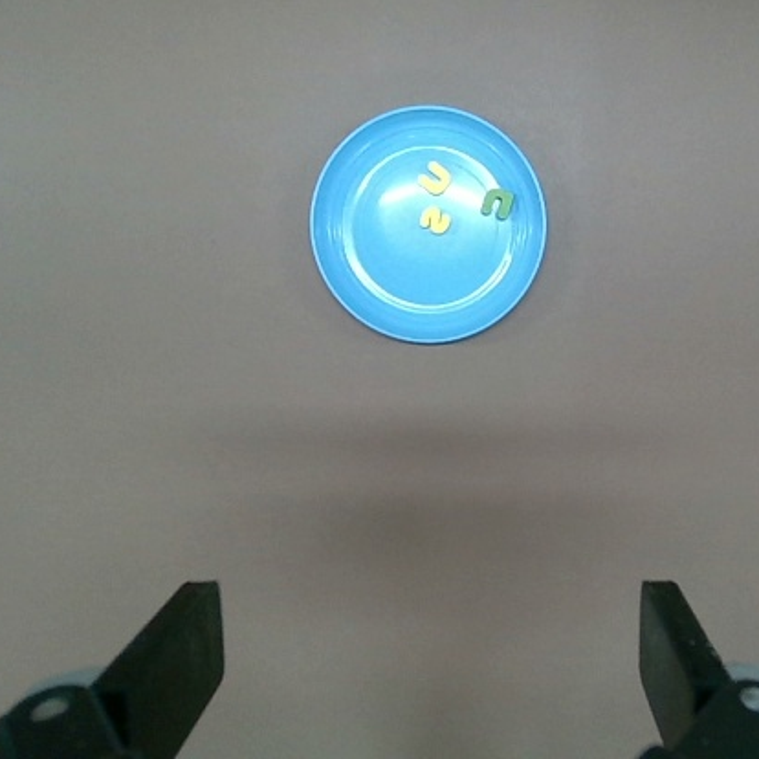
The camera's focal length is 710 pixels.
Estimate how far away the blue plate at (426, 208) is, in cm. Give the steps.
Actual span ≈ 19.7 cm
Edges: (310, 224), (545, 224)
Span in pixels = 545 - 310 = 235 px
Depth = focal length × actual span / span in pixels = 710 × 19.7 / 235 = 59.5 cm
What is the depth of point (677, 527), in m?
0.650
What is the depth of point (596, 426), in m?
0.640
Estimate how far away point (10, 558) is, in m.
0.637
